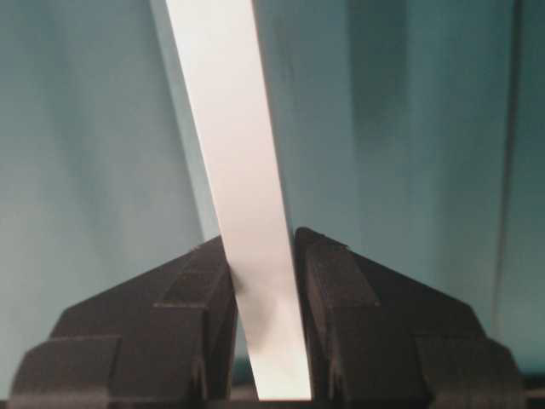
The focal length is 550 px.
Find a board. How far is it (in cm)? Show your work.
Position in the image: (231, 129)
Edges: (214, 204), (281, 191)
Apparent size = sqrt((281 - 214)^2 + (204 - 191)^2) = 68 px
Physical size: about 1.4 cm
Depth = focal length * physical size / apparent size = 550 * 1.4 / 68 = 11.3 cm
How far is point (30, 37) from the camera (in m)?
0.295
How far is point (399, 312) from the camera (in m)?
0.088
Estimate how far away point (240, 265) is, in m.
0.119
